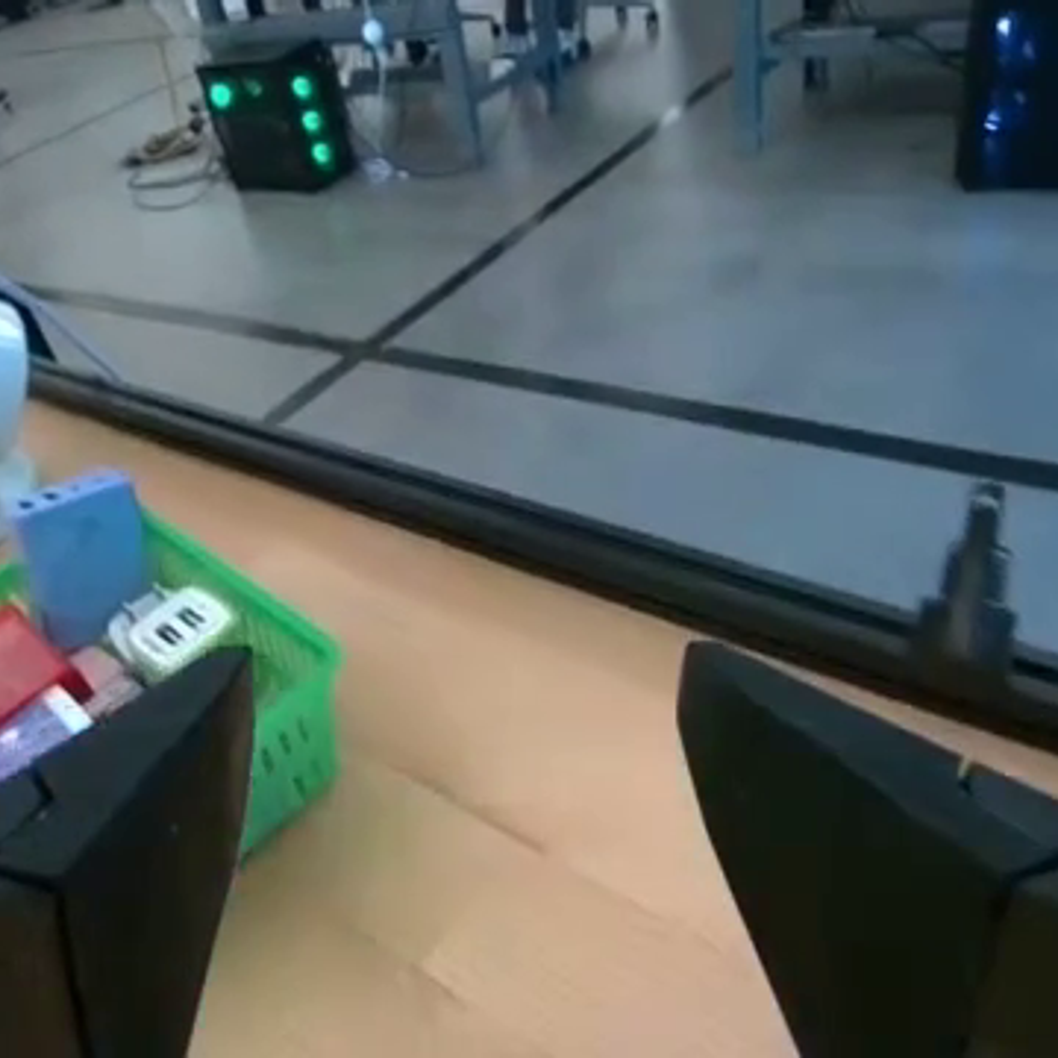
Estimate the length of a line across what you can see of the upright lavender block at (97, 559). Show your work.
Real span ≈ 4.3 cm
Edges: (23, 575), (144, 550)
Span in pixels = √((144 - 23)² + (575 - 550)²) = 124 px
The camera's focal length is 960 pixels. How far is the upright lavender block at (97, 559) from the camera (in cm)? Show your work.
Depth = focal length × real span / span in pixels = 960 × 4.3 / 124 = 33.3 cm
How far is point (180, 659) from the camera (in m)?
0.292
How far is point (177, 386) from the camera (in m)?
2.517
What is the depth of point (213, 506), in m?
0.461
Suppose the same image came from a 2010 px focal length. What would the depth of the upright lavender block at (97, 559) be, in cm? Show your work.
Depth = focal length × real span / span in pixels = 2010 × 4.3 / 124 = 69.7 cm
